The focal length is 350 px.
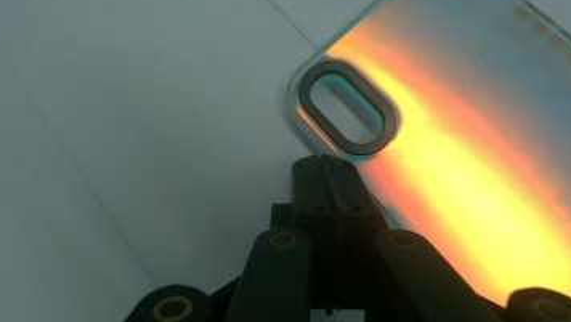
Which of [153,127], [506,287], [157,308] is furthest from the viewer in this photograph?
[153,127]

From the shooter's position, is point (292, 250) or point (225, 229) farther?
point (225, 229)

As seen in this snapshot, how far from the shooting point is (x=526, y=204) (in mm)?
103

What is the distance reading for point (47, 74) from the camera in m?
0.13

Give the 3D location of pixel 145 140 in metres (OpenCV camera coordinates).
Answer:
(-0.050, -0.007, 0.123)

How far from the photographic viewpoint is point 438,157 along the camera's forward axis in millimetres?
109

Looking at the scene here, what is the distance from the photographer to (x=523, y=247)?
10.2 cm

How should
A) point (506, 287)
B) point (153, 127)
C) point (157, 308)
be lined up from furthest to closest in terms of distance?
1. point (153, 127)
2. point (506, 287)
3. point (157, 308)

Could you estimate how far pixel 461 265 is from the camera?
0.338ft

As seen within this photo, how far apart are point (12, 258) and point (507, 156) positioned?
170 mm

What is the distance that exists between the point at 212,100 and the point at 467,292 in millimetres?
97

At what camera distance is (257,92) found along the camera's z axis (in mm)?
121

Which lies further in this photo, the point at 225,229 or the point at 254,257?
the point at 225,229

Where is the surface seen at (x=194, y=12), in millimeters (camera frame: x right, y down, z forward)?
(-34, -55, 130)

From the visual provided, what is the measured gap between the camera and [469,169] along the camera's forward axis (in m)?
0.11

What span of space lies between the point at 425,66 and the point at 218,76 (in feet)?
0.23

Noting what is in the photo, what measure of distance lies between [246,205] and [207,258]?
2.1 cm

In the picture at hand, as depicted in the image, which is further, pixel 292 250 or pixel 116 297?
pixel 116 297

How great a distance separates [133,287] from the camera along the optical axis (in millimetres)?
115

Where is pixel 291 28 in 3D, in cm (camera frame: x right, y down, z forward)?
(0.2, -4.7, 12.4)

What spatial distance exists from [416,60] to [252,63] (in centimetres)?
5.5

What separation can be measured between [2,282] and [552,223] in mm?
181

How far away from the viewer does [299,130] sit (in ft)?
0.38
